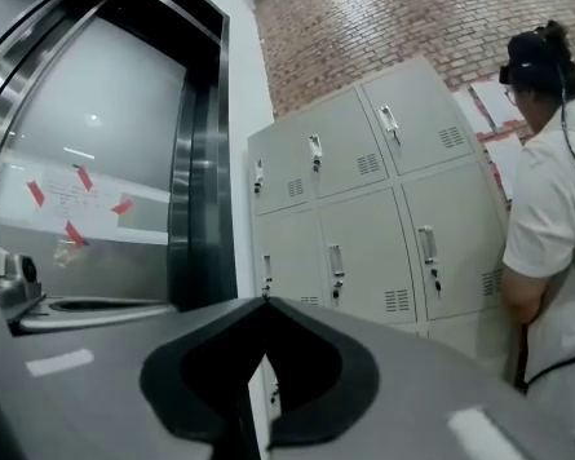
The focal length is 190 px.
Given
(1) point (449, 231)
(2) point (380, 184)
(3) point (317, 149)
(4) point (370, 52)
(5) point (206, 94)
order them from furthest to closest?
(4) point (370, 52) → (5) point (206, 94) → (3) point (317, 149) → (2) point (380, 184) → (1) point (449, 231)

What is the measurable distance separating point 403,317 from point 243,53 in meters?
1.903

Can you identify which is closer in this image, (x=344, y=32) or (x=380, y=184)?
(x=380, y=184)

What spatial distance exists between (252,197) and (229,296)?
0.435 meters

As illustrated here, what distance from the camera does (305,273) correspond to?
70.5 centimetres

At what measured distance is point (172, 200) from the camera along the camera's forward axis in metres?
0.753

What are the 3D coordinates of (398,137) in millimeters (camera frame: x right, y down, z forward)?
(377, -295, 562)

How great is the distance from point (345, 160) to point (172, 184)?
2.395 feet

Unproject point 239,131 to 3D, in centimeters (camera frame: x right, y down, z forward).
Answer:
(-25.5, -53.0, 94.1)

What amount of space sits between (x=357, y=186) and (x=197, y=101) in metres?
1.009

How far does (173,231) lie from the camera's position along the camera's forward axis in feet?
2.433

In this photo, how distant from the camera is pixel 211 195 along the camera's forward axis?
2.460 feet

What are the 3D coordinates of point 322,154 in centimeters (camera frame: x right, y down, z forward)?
(13.7, -28.5, 70.3)

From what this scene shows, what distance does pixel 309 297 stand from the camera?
687mm

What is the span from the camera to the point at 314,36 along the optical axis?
1195mm

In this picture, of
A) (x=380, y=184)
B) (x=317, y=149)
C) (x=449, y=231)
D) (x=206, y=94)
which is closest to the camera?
(x=449, y=231)

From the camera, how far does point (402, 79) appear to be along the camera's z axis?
54.3 centimetres

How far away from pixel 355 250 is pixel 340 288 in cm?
13.7

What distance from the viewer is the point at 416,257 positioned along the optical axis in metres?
0.525

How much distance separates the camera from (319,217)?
2.275ft

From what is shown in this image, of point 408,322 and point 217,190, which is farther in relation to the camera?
point 217,190

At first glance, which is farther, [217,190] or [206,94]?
[206,94]

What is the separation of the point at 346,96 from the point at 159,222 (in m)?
0.917
